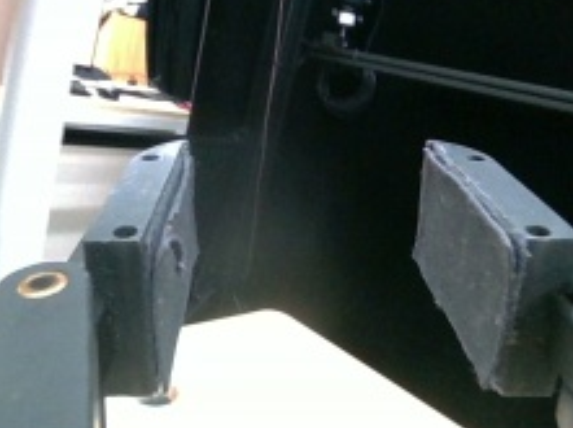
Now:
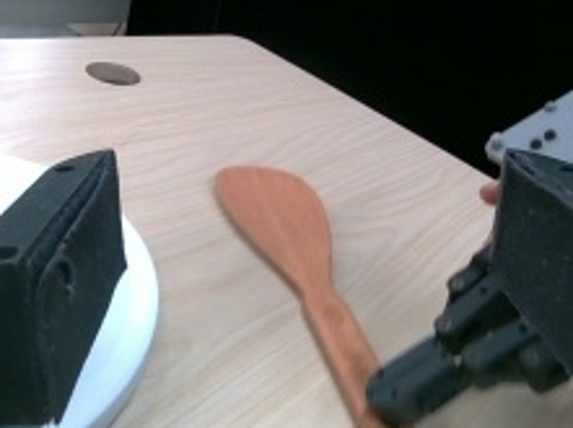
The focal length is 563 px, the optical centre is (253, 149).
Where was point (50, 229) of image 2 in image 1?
on the gripper
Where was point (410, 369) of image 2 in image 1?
out of view
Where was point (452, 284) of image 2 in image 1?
out of view
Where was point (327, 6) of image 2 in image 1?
[359, 235]
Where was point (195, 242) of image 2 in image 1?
out of view
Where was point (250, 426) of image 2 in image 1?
out of view
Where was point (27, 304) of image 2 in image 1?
on the gripper
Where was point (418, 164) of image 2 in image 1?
out of view
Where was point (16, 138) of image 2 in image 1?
out of view
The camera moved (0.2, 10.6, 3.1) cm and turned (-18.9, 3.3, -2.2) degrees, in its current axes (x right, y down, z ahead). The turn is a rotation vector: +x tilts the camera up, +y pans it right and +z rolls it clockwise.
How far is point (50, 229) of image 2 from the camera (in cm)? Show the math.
Same point in image 1: it moves with the camera, so can't triangulate
Estimated depth ≈ 7.6 cm
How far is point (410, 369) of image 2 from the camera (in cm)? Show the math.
Same point in image 1: out of view, so can't triangulate
Estimated depth ≈ 23.8 cm
